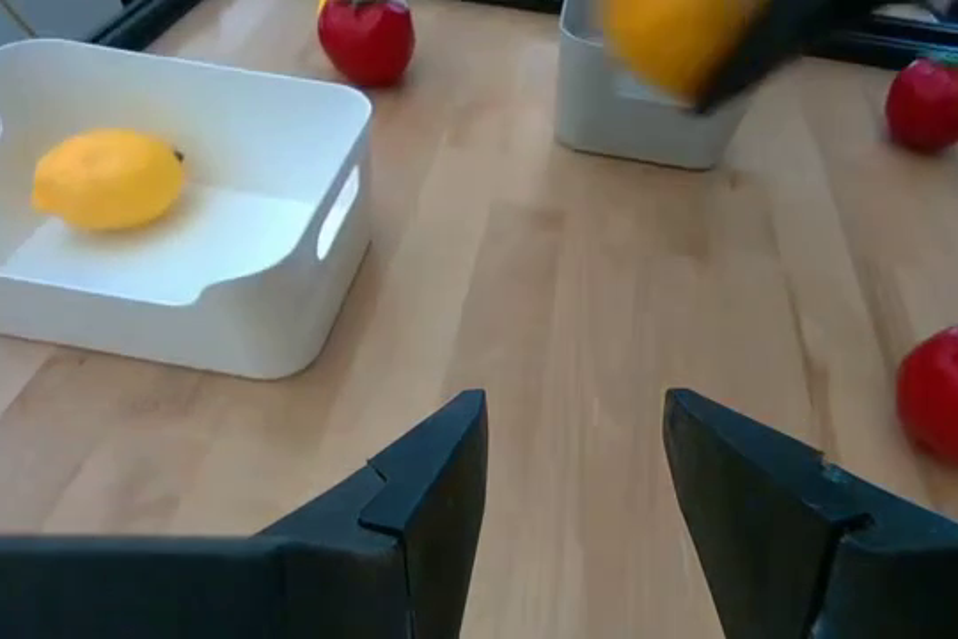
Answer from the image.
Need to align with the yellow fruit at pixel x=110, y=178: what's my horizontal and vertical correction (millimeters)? 223 left, 26 up
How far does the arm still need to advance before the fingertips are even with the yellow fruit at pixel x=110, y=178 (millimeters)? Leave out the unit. 204
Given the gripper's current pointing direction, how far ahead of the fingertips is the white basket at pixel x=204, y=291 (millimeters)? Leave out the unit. 111
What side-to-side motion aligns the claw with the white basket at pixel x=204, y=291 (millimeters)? 131 left
